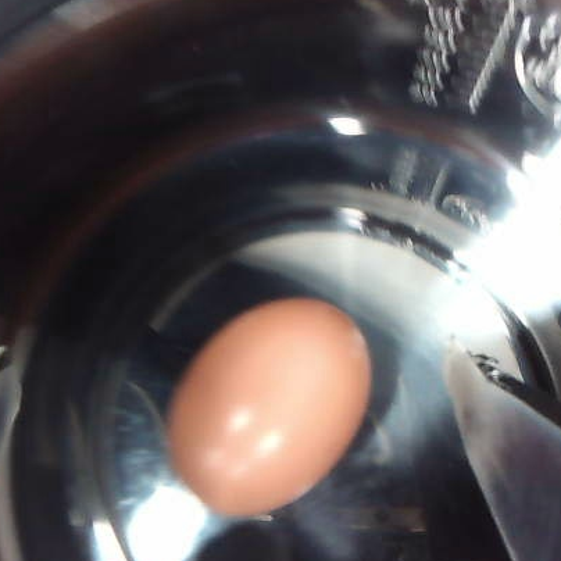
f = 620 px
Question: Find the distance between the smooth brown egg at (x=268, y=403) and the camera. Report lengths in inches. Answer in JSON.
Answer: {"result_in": 5.5}

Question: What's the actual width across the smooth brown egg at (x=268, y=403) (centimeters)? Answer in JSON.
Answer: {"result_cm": 5.6}

